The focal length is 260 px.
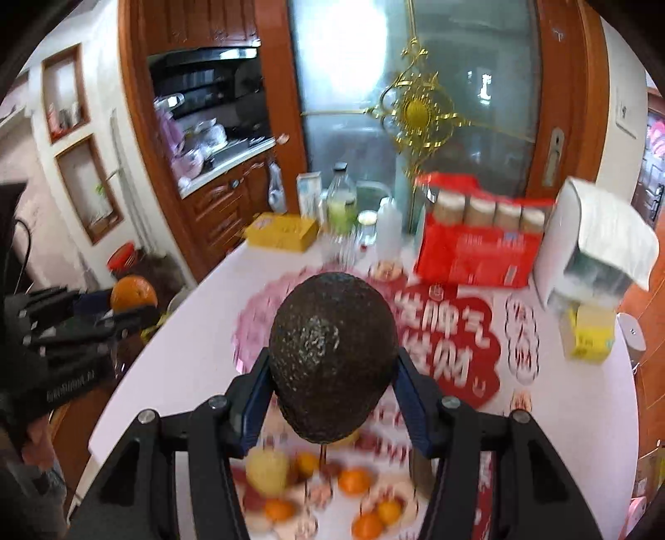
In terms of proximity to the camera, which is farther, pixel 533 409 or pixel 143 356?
pixel 143 356

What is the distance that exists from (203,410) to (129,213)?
156.5 cm

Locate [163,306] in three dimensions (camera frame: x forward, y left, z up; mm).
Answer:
(1324, 1057, -129)

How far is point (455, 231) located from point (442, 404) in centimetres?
43.6

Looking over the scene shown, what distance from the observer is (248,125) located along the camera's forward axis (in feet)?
5.483

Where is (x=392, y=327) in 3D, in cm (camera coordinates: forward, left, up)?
(10.2, -2.4, -1.7)

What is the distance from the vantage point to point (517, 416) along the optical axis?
0.061 m

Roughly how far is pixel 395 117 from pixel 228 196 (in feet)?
4.262

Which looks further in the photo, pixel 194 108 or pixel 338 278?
pixel 194 108

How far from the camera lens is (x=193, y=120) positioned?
1.447m

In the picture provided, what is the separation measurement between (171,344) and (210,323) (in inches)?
4.14

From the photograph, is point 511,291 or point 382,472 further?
point 511,291

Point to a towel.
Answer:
[594,249]

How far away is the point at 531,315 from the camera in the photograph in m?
0.439

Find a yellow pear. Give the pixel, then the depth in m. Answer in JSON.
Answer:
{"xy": [266, 472], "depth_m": 0.235}

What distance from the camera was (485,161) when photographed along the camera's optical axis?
0.479m

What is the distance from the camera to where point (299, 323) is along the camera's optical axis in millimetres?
95

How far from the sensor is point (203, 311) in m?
0.530

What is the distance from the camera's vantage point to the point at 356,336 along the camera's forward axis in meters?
0.091
